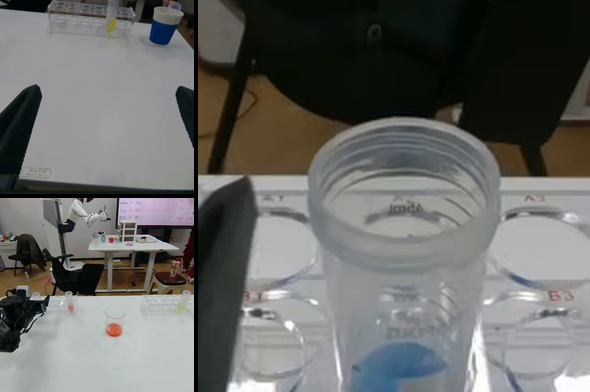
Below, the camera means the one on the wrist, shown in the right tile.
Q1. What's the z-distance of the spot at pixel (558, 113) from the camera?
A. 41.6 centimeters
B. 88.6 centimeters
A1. B

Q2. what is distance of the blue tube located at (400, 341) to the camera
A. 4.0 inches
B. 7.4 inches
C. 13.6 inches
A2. A

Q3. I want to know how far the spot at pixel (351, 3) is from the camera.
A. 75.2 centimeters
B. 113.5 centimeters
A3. A

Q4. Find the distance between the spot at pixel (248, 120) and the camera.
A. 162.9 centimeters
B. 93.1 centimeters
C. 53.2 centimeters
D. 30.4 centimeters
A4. A

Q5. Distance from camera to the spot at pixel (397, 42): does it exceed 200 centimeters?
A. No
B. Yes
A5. A

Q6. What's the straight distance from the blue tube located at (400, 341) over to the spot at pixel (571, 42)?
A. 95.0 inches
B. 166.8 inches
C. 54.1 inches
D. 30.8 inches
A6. D

